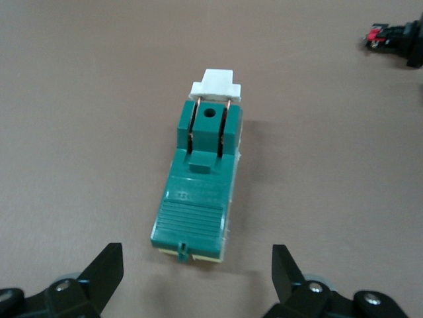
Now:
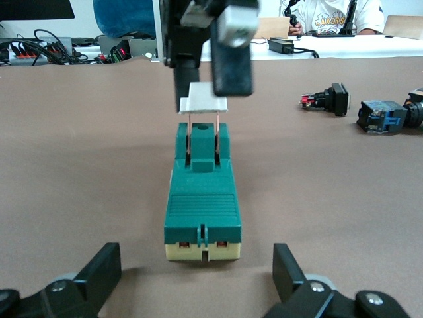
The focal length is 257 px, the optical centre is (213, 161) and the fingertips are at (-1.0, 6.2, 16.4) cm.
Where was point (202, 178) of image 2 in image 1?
[197, 182]
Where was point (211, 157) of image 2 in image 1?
[213, 150]
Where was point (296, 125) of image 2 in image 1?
[346, 79]
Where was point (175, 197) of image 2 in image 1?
[166, 204]
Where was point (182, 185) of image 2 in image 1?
[175, 188]
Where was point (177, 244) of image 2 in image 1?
[164, 249]
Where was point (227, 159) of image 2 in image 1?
[229, 155]
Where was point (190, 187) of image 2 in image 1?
[182, 193]
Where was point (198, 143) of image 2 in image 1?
[201, 135]
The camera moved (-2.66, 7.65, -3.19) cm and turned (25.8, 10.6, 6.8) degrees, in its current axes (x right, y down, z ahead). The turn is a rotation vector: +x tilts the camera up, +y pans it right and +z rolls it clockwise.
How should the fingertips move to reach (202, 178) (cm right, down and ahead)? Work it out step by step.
Same point in image 1: (197, 182)
Lens distortion: small
With the camera's turn undone = (197, 182) rotated by (-25.8, -10.6, -6.8) degrees = (152, 321)
Disparity in y = 321 - 178 = 143 px
Pixels from centre = 321 - 161 = 160 px
Depth = (focal length * move down - pixels from centre * move ahead) / disparity = (257 * 7.65 - 160 * (-3.19)) / 143 = (1966.05 - (-510.4)) / 143 = 2476.45 / 143 = 17.3 cm
Right of the camera = (x - centre x) * depth / focal length = (202 - 213) * 17.3 / 257 = -0.7 cm
Down from the camera = (y - centre y) * depth / focal length = (178 - 161) * 17.3 / 257 = 1.1 cm
From the fingertips = (right, down, depth) - fingertips = (-0.7, 1.1, 17.3) - (-1.0, 6.2, 16.4) = (0.3, -5.1, 0.9) cm
Between the fingers? no
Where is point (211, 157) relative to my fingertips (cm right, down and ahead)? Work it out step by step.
Same point in image 1: (213, 150)
Lens distortion: small
With the camera's turn undone = (213, 150) rotated by (-25.8, -10.6, -6.8) degrees = (168, 276)
Disparity in y = 276 - 157 = 119 px
Pixels from centre = 276 - 161 = 115 px
Depth = (focal length * move down - pixels from centre * move ahead) / disparity = (257 * 7.65 - 115 * (-3.19)) / 119 = (1966.05 - (-366.85)) / 119 = 2332.9 / 119 = 19.6 cm
Right of the camera = (x - centre x) * depth / focal length = (211 - 213) * 19.6 / 257 = -0.2 cm
Down from the camera = (y - centre y) * depth / focal length = (157 - 161) * 19.6 / 257 = -0.3 cm
From the fingertips = (right, down, depth) - fingertips = (-0.2, -0.3, 19.6) - (-1.0, 6.2, 16.4) = (0.8, -6.5, 3.2) cm
Between the fingers? no
